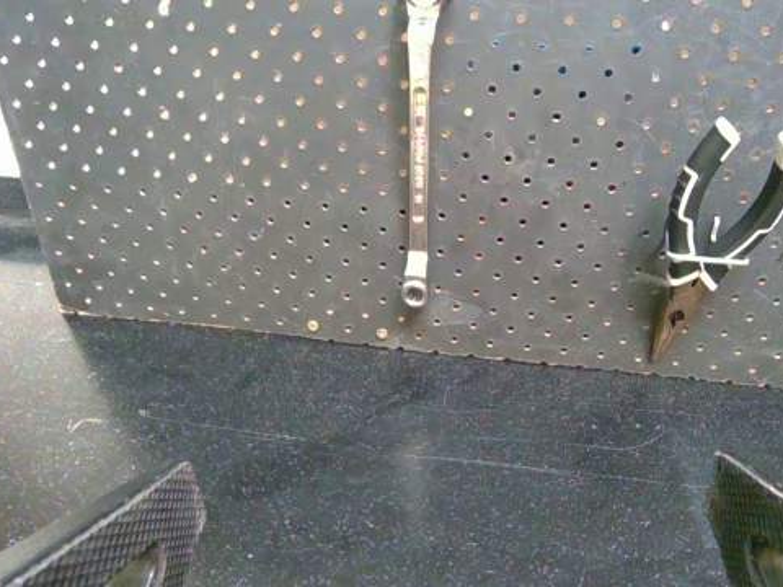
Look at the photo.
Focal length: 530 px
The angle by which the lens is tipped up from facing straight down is 60 deg.
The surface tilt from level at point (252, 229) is 87 deg.
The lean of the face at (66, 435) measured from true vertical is 90 deg.
